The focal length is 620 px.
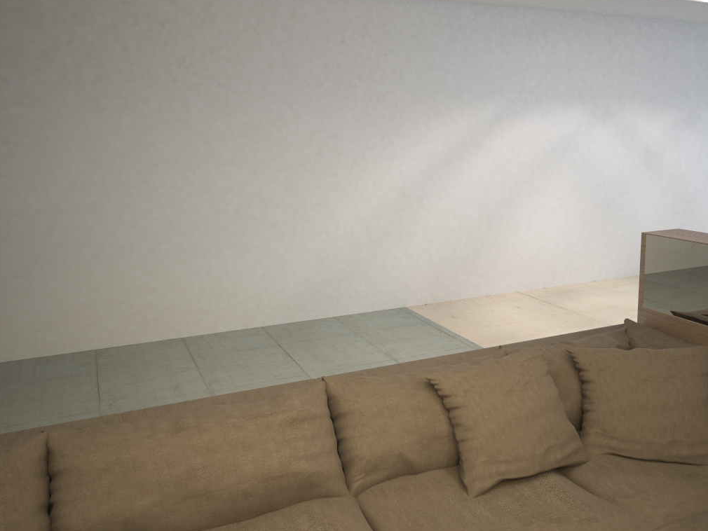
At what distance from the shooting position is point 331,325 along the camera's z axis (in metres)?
4.77

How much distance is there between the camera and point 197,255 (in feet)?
14.6

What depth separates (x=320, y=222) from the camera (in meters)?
4.79

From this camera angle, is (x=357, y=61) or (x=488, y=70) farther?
(x=488, y=70)

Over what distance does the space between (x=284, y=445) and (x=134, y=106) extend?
307 centimetres

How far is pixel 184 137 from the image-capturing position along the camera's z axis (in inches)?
168

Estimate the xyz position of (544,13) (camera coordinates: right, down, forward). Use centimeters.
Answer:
(166, -220, 526)

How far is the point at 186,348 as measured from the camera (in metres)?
4.30

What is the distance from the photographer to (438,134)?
5062 mm

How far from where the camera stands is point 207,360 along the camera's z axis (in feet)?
13.4

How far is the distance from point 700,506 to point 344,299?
3.37 metres

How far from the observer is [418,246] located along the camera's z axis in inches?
204

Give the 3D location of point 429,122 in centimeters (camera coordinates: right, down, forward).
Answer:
(62, -117, 501)

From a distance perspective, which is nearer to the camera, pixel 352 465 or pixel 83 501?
pixel 83 501

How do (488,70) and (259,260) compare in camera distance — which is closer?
(259,260)

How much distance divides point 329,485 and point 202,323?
9.62 feet

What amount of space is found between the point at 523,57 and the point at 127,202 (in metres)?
3.48

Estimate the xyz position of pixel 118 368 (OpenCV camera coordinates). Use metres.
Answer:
(-1.48, 0.64, 3.95)

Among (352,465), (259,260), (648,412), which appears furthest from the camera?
(259,260)

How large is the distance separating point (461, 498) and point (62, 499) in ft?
3.52

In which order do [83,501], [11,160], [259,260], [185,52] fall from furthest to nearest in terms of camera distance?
[259,260] → [185,52] → [11,160] → [83,501]

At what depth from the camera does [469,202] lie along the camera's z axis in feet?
17.4

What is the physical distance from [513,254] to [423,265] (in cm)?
93
